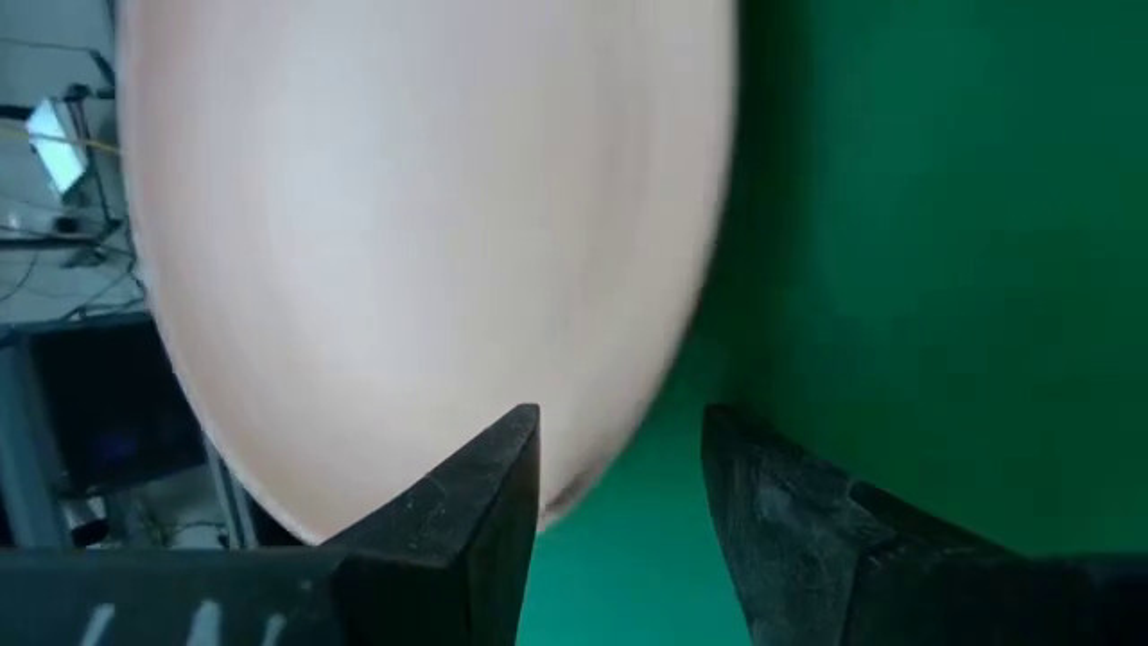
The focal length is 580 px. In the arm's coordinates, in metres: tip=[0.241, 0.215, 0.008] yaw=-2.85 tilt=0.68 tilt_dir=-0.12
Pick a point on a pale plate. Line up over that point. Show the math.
Pale plate: pixel (427, 167)
Where the gripper would land: (632, 430)
Offset right in the image ≈ -0.057 m
Offset up in the image ≈ 0.055 m
Image right, in the arm's axes = (cos(yaw), sin(yaw)) = (cos(-2.85), sin(-2.85)) = (-0.958, -0.287)
Image up, in the arm's axes = (-sin(yaw), cos(yaw)) = (0.287, -0.958)
Move = offset right · image right + offset up · image up = -0.057 · (-0.958, -0.287) + 0.055 · (0.287, -0.958) = (0.070, -0.036) m
Goal = tip + move = (0.241, 0.215) + (0.070, -0.036) = (0.311, 0.179) m
Distance to move = √(0.070² + (-0.036)²) = 0.079 m
Already lined up (within 0.02 m)? 0.079 ≥ 0.02, so no
